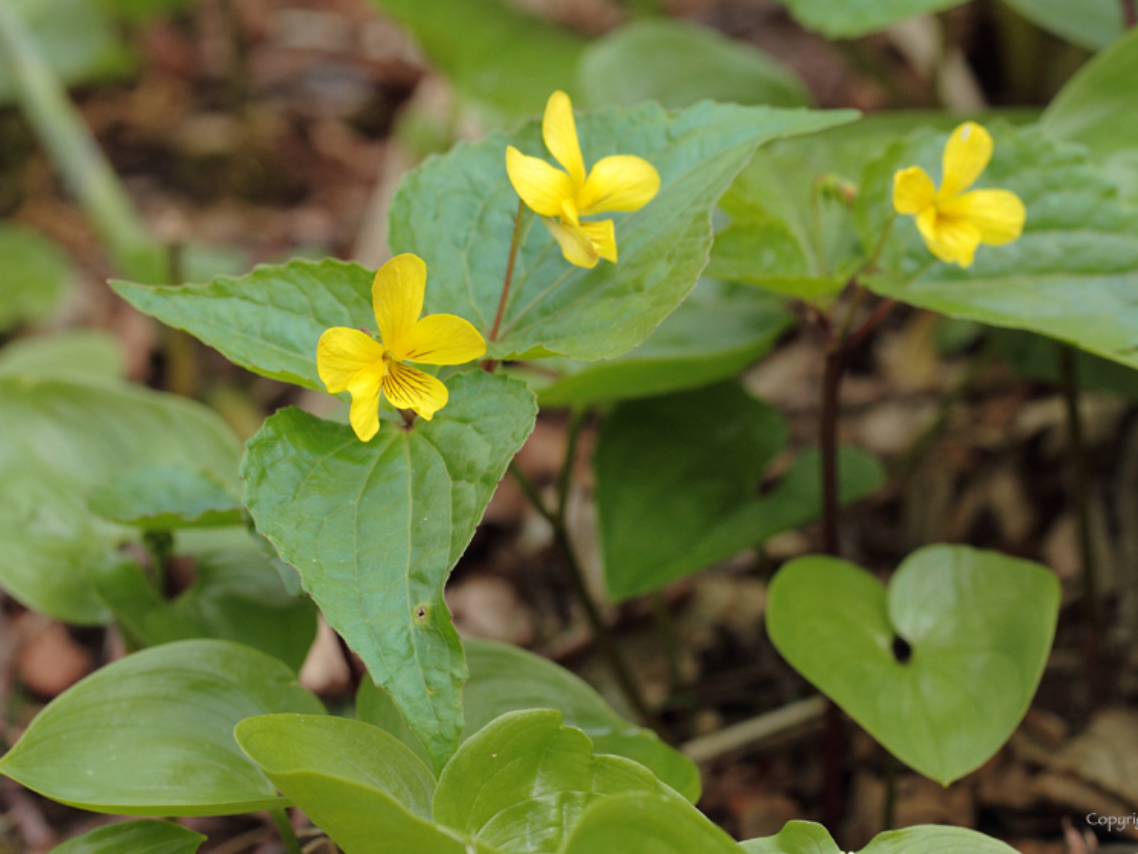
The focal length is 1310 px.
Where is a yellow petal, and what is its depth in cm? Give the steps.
Location: (398, 298)
Edges: (388, 349), (408, 255)
Size in the image = sqrt((408 - 388)^2 + (349 - 255)^2) = 96 px
Physical size: about 1.1 cm
Distance from the camera = focal length * physical size / size in the image = 1310 * 1.1 / 96 = 15.0 cm
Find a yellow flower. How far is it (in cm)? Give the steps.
Location: (395, 349)
Edges: (350, 417), (426, 266)
Size in the image = sqrt((426 - 350)^2 + (417 - 266)^2) = 169 px
Physical size: about 2.0 cm
Distance from the camera = focal length * physical size / size in the image = 1310 * 2.0 / 169 = 15.5 cm
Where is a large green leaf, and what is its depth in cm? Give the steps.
Location: (545, 281)
Edges: (430, 285), (856, 116)
Size in the image = sqrt((856 - 430)^2 + (285 - 116)^2) = 458 px
Physical size: about 6.1 cm
Distance from the camera = focal length * physical size / size in the image = 1310 * 6.1 / 458 = 17.4 cm
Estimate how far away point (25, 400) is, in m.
0.221
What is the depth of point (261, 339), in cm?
16.5
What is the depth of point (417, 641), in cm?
14.6
